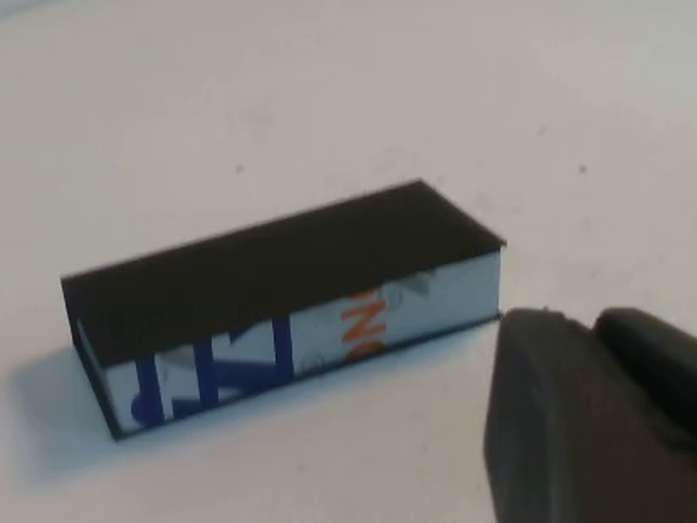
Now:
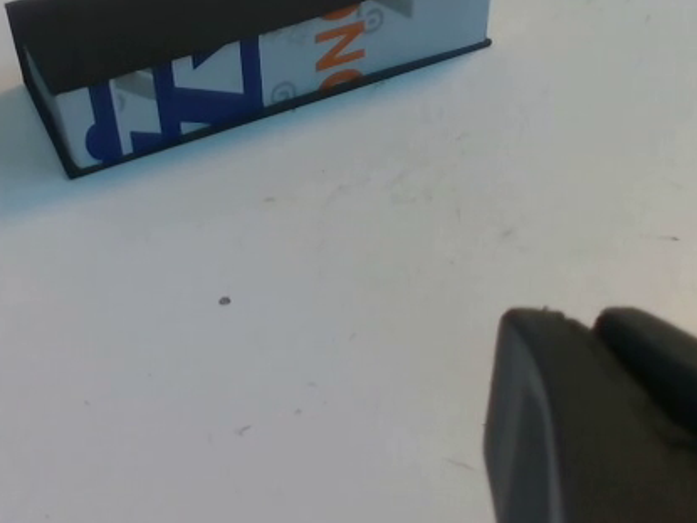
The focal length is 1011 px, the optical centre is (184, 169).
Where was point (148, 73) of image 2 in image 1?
[190, 347]
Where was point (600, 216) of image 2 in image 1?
hidden
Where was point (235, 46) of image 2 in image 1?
[268, 323]
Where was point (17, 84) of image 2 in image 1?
[67, 345]
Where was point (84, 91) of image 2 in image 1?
[131, 364]
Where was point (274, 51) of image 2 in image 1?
[304, 326]
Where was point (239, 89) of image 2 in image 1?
[271, 359]
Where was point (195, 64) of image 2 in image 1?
[232, 339]
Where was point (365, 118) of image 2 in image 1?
[388, 390]
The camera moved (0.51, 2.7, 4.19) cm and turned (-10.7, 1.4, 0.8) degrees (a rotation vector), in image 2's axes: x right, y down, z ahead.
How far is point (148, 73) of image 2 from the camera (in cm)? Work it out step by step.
Match in image 1: (190, 347)
Lens distortion: small
Corrected for the turn = (190, 347) rotated by (10.7, -1.4, -0.8) degrees = (166, 156)
Disparity in y = 156 - 73 = 83 px
Pixels from centre = 156 - 169 = -13 px
Depth = (focal length · move down - pixels from centre · move ahead) / disparity = (1011 · 2.7 - (-13) · 4.19) / 83 = (2729.7 - (-54.47)) / 83 = 2784.17 / 83 = 33.5 cm
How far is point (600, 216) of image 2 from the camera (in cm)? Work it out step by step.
Match in image 1: hidden, so can't triangulate
Depth ≈ 29.6 cm
